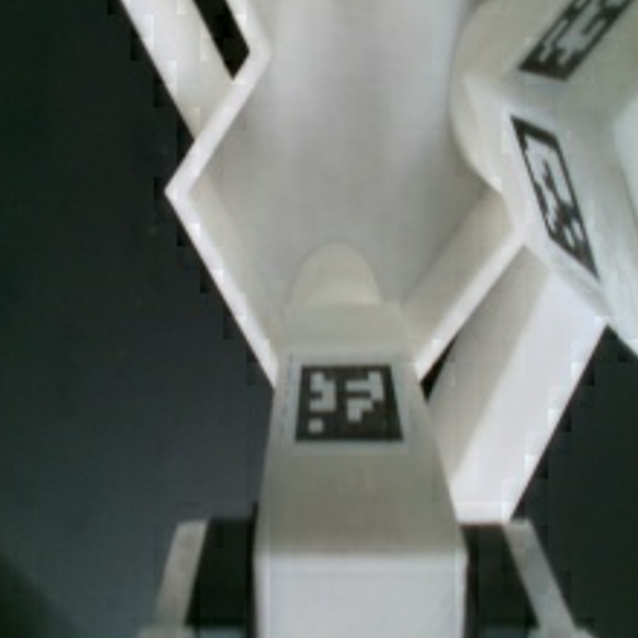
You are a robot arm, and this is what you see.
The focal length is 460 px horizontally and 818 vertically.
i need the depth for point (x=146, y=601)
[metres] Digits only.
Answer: 0.177
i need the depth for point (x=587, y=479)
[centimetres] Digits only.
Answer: 17.7
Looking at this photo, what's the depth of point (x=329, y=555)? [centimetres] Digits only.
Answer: 6.4
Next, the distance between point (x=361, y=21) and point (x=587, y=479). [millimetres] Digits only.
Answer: 130
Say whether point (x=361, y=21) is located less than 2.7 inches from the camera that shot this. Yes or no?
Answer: No.
